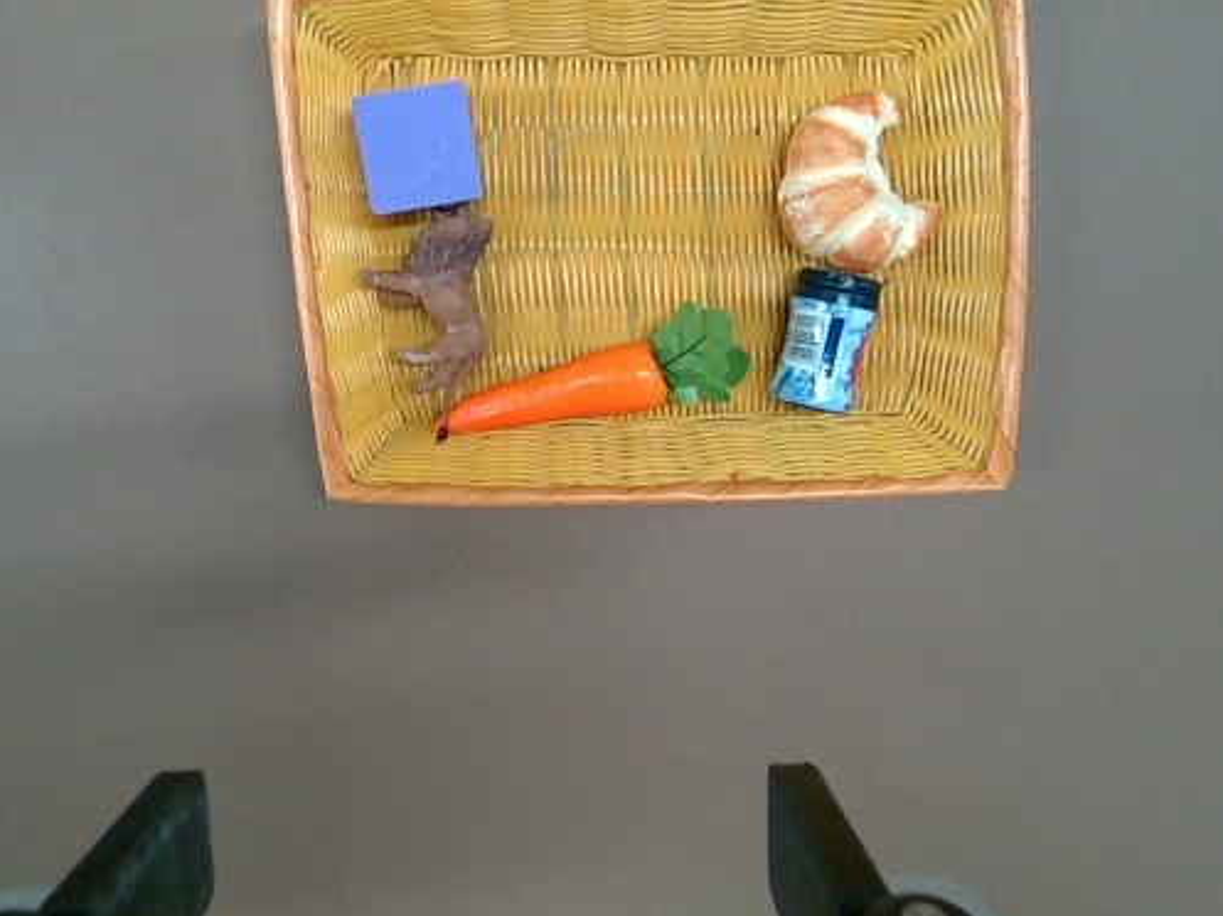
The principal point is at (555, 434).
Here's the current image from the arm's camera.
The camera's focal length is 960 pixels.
### Find the croissant in the camera frame (x right, y down, z forward) and report its coordinates in centimetres.
(15.6, -12.3, 51.9)

